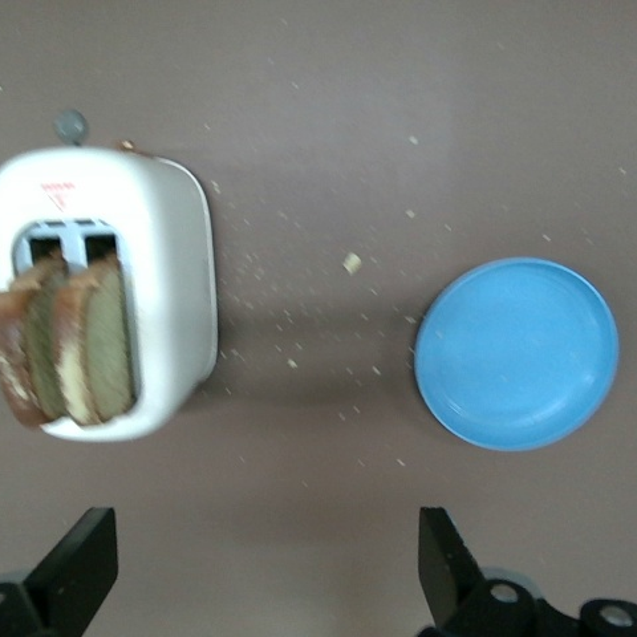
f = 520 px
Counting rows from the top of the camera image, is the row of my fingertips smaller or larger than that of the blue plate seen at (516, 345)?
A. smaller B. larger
B

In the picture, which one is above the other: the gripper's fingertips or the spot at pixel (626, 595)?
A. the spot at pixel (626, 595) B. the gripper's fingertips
B

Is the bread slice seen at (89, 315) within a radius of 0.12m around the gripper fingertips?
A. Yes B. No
B

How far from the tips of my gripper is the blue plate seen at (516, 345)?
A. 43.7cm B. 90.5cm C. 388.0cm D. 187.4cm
A

